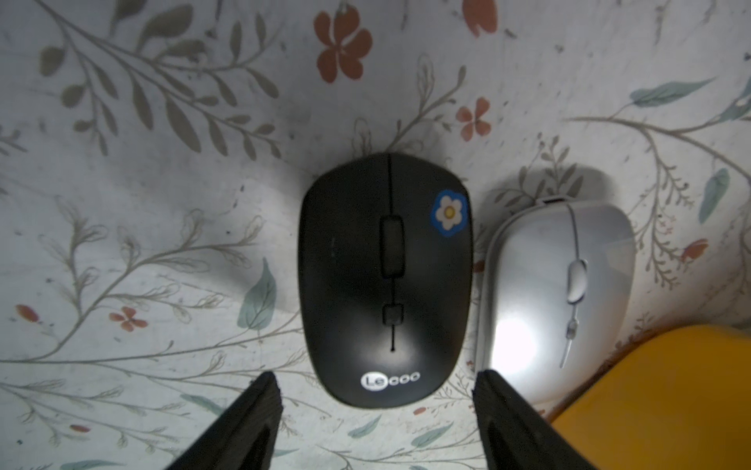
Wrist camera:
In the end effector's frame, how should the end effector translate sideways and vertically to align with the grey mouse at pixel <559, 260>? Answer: Right: 6.3 centimetres, up: 4.0 centimetres.
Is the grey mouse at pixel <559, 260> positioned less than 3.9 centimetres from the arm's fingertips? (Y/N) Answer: N.
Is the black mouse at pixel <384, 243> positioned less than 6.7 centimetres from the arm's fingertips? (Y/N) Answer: Y.
